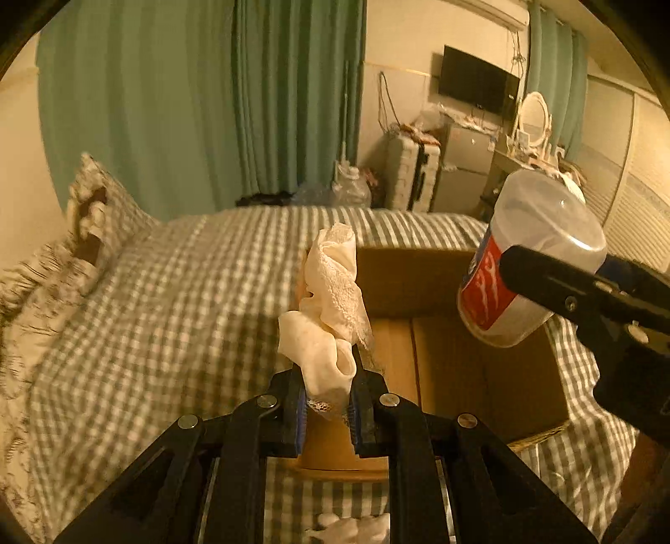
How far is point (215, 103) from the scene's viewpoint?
1193mm

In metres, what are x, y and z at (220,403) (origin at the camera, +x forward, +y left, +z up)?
(0.234, 0.109, -0.122)

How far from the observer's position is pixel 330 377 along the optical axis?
0.090 meters

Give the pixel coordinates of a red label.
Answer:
(488, 288)

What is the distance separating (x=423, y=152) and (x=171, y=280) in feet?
5.211

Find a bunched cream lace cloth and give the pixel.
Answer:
(331, 318)

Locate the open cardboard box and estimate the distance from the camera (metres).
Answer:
(472, 377), 0.250 metres

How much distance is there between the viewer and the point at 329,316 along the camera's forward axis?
0.108 metres

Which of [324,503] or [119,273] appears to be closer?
[324,503]

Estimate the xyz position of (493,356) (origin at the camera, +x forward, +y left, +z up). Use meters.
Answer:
(0.240, -0.190, -0.079)

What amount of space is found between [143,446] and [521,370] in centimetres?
39.1

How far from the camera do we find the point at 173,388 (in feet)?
0.777

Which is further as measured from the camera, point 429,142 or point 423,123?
point 423,123

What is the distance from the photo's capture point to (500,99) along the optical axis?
129.8cm

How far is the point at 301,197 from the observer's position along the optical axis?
164.7 cm

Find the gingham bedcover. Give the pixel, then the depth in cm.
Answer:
(167,318), 29.1 cm

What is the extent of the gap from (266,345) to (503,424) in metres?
0.278

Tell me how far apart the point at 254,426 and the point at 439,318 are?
0.946 feet

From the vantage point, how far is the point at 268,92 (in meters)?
1.494

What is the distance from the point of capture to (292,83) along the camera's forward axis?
57.67 inches

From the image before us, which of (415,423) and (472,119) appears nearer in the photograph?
(415,423)
